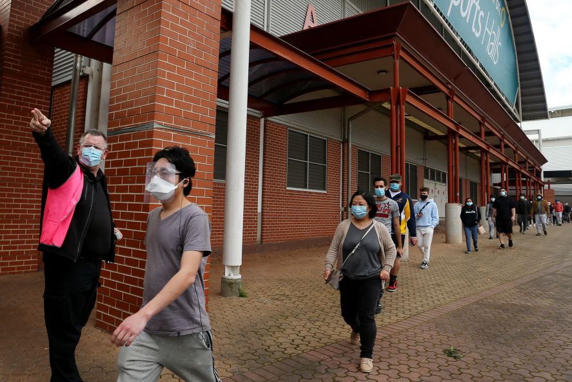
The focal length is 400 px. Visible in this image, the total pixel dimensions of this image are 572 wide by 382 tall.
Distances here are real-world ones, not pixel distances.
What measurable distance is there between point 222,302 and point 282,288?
1.31 metres

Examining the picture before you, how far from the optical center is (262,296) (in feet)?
19.3

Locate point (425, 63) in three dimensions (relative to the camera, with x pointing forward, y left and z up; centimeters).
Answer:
(1122, -387, 353)

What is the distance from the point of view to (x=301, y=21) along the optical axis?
12182mm

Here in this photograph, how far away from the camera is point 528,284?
7.33 metres

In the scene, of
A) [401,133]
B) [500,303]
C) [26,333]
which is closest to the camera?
[26,333]

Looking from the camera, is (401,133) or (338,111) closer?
(401,133)

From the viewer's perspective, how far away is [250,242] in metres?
10.1

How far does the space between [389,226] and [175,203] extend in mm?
4584

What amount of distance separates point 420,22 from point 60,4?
7.54 m

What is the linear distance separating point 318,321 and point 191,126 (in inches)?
108

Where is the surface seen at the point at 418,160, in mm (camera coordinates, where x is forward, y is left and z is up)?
(19960, -6530, 1510)

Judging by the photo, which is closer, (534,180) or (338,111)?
(338,111)

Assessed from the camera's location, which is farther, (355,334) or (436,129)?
(436,129)

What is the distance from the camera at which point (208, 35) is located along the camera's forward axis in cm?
467

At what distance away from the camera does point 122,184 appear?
4190 millimetres

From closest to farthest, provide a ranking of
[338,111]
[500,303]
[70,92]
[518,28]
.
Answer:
[500,303], [70,92], [338,111], [518,28]

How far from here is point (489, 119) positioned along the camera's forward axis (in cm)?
1828

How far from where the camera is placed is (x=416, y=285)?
710 centimetres

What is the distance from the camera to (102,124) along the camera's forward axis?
20.1ft

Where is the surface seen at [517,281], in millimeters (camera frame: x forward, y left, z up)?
(7607, -4308, -1689)

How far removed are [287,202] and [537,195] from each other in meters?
12.4

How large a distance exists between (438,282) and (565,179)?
1664 inches
